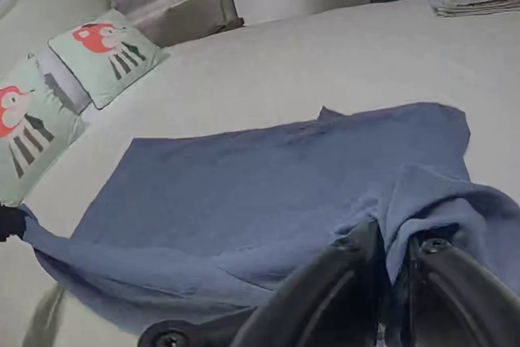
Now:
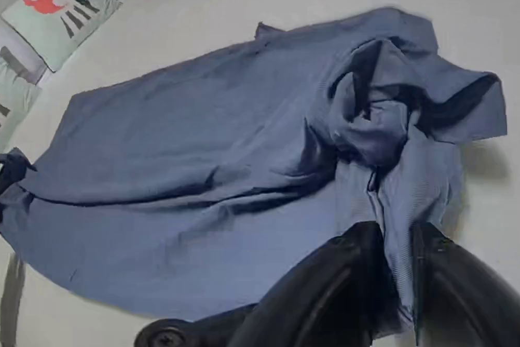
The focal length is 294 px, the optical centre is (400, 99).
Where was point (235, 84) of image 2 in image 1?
[303, 157]
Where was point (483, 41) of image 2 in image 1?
[505, 129]
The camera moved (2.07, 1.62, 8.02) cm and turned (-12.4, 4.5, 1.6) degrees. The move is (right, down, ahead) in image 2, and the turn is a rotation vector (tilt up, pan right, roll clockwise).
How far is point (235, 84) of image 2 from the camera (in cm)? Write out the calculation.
In image 1: (303, 157)
Lens distortion: too large to triangulate
Estimated depth ≈ 27.7 cm
